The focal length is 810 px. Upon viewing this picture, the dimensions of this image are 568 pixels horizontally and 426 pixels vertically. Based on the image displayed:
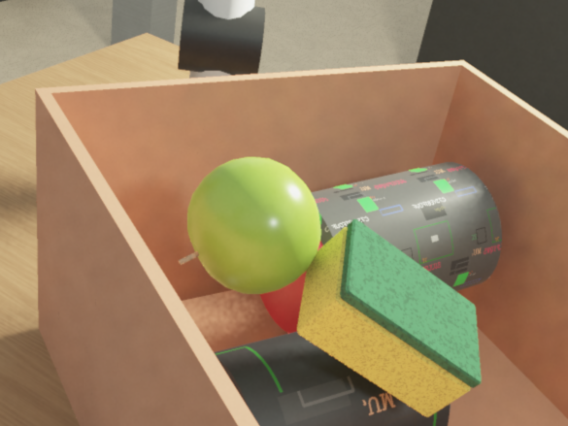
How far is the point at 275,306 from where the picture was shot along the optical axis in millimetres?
504

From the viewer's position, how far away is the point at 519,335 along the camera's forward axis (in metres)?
0.559

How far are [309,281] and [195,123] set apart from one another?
14.4cm

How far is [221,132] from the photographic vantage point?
50.4 cm

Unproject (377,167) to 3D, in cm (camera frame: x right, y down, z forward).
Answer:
(6.8, -3.3, 58.9)

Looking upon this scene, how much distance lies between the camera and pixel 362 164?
0.580 m

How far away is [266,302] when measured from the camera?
514 millimetres

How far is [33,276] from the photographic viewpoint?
1.872 ft

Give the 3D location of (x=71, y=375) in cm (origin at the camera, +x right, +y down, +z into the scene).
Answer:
(-12.2, 9.3, 46.6)

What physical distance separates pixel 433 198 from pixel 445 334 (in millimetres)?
133

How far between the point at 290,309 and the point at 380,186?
94mm

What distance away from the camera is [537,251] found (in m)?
0.534

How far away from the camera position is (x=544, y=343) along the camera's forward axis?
53.9 cm

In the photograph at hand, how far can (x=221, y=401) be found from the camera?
27.3 centimetres

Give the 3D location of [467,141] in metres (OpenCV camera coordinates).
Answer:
(0.131, -0.051, 0.578)
